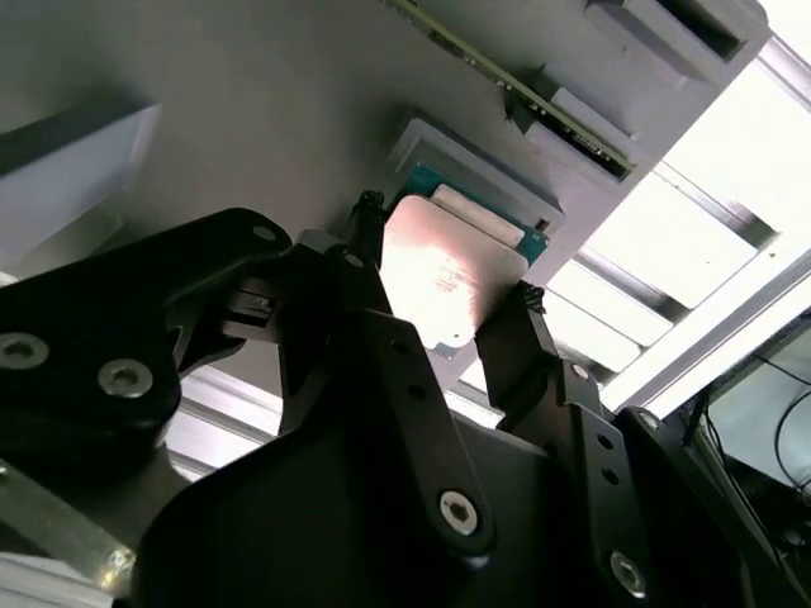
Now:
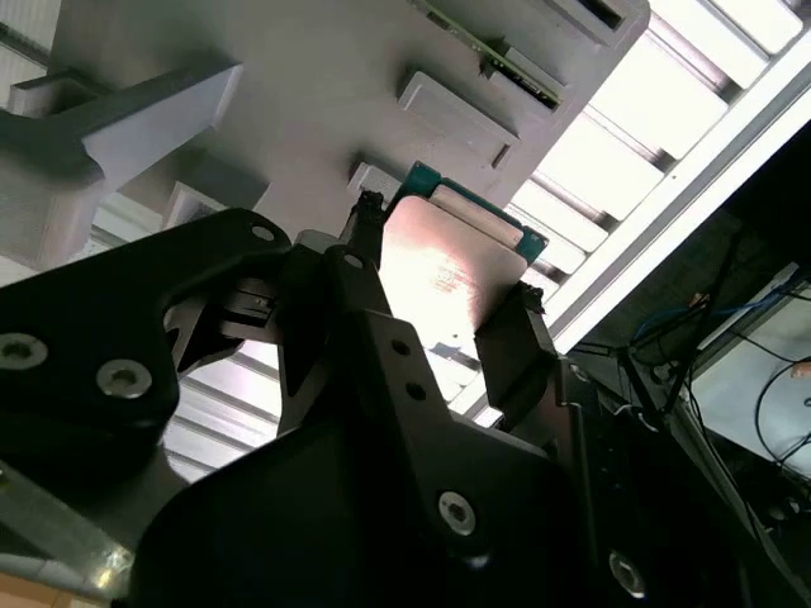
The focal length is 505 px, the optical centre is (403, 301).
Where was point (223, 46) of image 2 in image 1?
[130, 81]
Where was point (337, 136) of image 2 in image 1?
[302, 203]
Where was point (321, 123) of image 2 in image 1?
[278, 186]
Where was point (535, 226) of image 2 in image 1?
[575, 314]
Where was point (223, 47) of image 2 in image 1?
[130, 83]
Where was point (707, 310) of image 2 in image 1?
hidden
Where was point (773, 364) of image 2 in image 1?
[795, 388]
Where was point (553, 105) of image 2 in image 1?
[619, 172]
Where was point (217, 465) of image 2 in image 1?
hidden
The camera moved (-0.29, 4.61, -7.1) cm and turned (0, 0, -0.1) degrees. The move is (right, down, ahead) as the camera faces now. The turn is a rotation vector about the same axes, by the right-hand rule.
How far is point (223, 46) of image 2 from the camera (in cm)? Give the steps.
In image 1: (130, 81)
Lens distortion: small
Corrected for the turn = (130, 81) rotated by (0, 0, 0.1) degrees = (130, 81)
Shift in x = 130 − 223 = -93 px
Pixels from centre = 130 − 403 = -273 px
Depth = (focal length × move right − pixels from centre × move ahead) / shift = (505 × (-0.29) − (-273) × (-7.1)) / (-93) = (-146.45 − 1938.3) / (-93) = -2084.75 / (-93) = 22.4 cm
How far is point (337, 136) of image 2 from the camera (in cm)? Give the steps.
In image 1: (302, 203)
Lens distortion: small
Corrected for the turn = (302, 203) rotated by (0, 0, 0.1) degrees = (302, 203)
Shift in y = 203 − 136 = 67 px
Pixels from centre = 203 − 301 = -98 px
Depth = (focal length × move down − pixels from centre × move ahead) / shift = (505 × 4.61 − (-98) × (-7.1)) / 67 = (2328.05 − 695.8) / 67 = 1632.25 / 67 = 24.4 cm
